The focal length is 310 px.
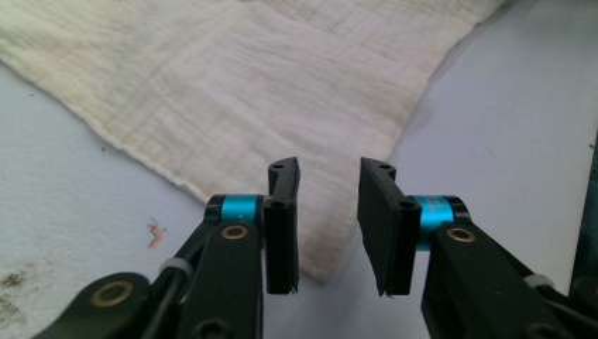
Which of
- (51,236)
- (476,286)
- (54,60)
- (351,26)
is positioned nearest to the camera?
(476,286)

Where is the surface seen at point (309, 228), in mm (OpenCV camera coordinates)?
(4, 25, 131)

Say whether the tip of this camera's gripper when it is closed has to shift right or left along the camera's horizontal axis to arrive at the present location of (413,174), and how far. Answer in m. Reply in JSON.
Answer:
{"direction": "right", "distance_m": 0.047}

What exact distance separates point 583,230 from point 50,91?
277 millimetres

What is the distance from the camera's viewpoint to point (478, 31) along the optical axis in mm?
225

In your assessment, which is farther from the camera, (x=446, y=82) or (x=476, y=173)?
(x=446, y=82)

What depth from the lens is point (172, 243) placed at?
4.86 inches

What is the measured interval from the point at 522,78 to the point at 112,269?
25.2 centimetres

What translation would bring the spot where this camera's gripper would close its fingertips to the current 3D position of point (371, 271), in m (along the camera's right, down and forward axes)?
(0.019, 0.034, 0.009)

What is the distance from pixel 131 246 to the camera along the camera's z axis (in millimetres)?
122

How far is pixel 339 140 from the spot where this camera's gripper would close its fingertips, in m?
0.052

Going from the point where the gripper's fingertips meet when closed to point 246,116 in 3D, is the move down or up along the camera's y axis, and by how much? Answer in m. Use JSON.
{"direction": "up", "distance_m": 0.036}

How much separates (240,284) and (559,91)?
0.236 metres

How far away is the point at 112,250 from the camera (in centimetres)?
12.1

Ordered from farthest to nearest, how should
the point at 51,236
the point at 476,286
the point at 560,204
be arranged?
1. the point at 560,204
2. the point at 51,236
3. the point at 476,286

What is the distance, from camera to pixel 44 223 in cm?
12.5

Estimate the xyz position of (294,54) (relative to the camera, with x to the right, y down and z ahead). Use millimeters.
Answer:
(-3, -74, 196)

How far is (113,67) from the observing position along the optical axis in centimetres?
17.9

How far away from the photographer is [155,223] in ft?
0.419

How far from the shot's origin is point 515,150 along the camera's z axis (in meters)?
0.164

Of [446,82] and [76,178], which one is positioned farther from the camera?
[446,82]

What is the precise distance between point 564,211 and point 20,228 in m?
0.242

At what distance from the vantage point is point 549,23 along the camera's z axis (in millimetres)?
238

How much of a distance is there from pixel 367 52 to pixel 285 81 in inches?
2.42

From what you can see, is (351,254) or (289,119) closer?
(351,254)

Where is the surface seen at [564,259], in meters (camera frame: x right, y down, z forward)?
(0.116, 0.039, 0.132)

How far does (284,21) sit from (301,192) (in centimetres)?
13.8
